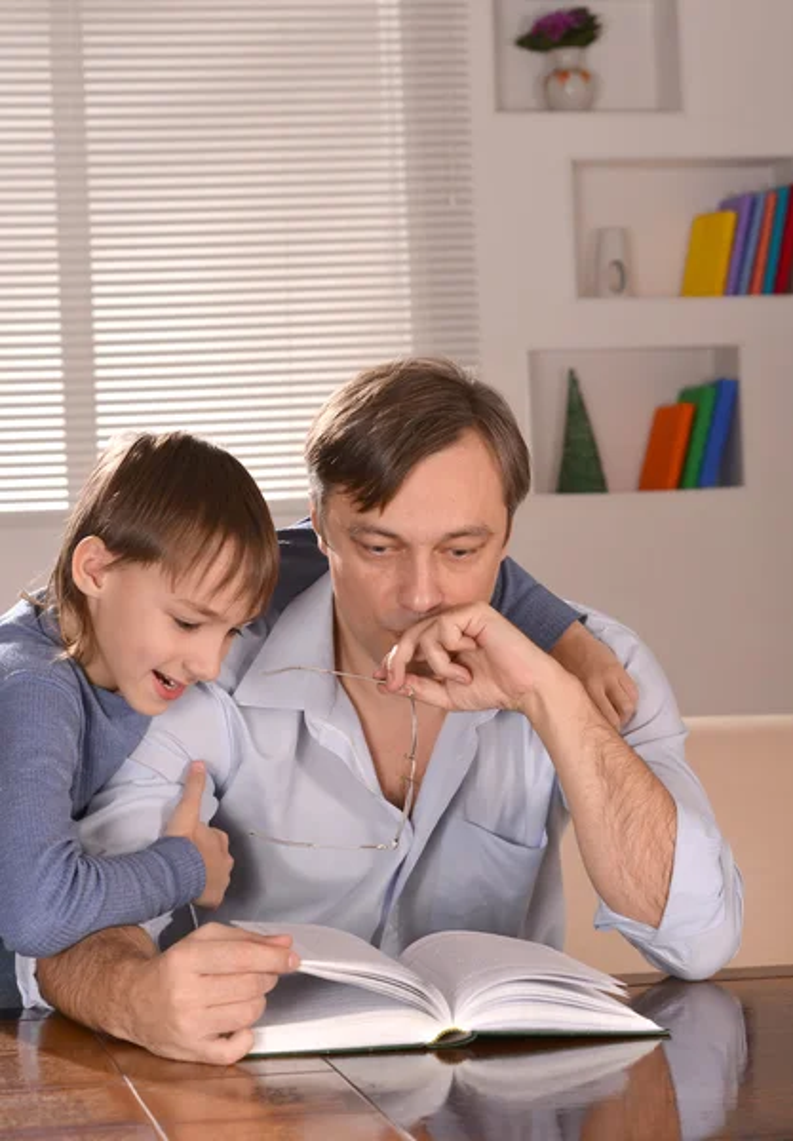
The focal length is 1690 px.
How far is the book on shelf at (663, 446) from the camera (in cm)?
484.4
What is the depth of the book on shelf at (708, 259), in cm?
484.4
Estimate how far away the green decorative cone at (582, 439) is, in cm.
477.3
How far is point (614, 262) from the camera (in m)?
4.805
